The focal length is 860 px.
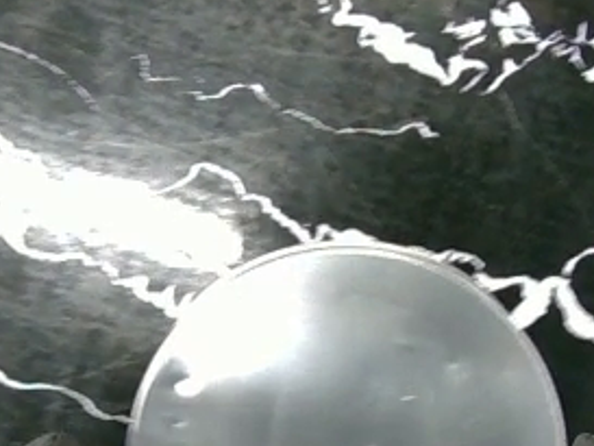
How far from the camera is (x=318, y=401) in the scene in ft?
0.455

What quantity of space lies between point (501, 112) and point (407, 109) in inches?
0.73

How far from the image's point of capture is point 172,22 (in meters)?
0.174

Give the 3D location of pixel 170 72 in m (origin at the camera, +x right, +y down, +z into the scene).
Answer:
(-0.025, -0.029, 0.174)

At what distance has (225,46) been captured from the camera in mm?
174

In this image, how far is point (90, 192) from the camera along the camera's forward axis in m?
0.173

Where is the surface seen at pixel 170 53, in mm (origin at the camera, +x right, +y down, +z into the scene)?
(-24, -33, 174)

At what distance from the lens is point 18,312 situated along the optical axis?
17.3cm

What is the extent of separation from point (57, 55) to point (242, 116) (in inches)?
1.49

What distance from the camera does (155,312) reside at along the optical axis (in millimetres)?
172

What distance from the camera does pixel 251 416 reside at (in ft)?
0.461

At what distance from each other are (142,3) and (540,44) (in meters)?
0.078

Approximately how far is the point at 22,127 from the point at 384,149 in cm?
7.1

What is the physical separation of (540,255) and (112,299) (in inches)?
3.42

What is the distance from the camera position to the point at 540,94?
172 millimetres

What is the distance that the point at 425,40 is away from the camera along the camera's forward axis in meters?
0.173

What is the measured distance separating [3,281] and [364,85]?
82 mm

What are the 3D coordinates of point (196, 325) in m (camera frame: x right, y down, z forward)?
(-0.018, 0.019, 0.154)
